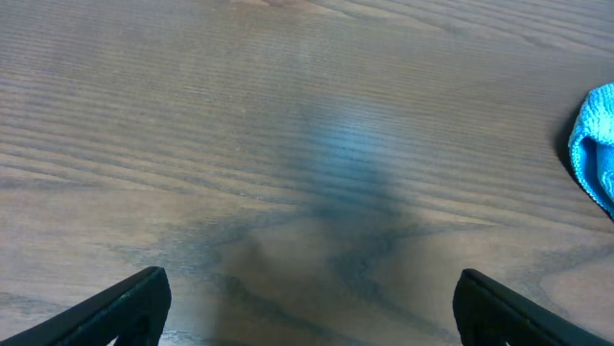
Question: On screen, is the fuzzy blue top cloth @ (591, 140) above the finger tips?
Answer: Yes.

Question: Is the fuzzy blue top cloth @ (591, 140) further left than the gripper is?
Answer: No.

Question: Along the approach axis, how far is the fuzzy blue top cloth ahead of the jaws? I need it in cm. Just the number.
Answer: 14.8

